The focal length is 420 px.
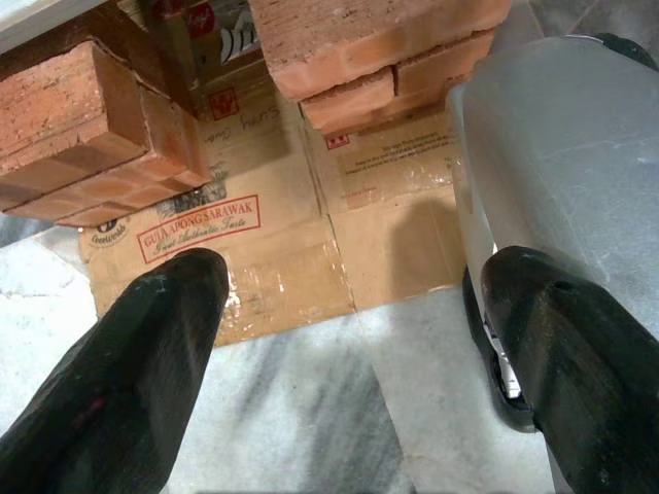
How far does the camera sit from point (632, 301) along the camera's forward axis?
0.084m

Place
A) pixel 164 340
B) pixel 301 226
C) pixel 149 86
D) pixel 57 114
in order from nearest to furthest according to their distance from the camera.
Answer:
1. pixel 164 340
2. pixel 57 114
3. pixel 149 86
4. pixel 301 226

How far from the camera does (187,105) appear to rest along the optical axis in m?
0.566

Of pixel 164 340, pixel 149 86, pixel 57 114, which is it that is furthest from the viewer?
pixel 149 86

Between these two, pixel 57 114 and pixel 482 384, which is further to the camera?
pixel 482 384

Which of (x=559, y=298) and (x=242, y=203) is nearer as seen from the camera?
(x=559, y=298)

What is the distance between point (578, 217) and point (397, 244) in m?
0.432

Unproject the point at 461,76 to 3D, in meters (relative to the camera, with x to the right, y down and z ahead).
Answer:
(0.139, -0.178, 0.438)

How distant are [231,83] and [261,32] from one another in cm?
25.4

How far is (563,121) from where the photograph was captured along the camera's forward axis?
4.42 inches

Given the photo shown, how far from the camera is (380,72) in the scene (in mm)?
387

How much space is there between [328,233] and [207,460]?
342mm

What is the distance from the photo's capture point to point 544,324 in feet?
0.235

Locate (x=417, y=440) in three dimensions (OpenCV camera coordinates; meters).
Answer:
(0.106, 0.236, 0.506)

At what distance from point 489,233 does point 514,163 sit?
0.027m

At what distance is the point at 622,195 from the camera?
0.092 metres

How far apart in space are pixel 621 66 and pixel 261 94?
0.500 m

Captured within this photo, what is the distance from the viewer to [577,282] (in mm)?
72

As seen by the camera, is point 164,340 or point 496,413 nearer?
point 164,340

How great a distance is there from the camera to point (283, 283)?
1.807 feet

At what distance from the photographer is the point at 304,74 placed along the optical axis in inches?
13.97

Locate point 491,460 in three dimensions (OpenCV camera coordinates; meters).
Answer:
(0.190, 0.252, 0.490)

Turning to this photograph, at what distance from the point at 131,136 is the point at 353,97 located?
0.223 meters
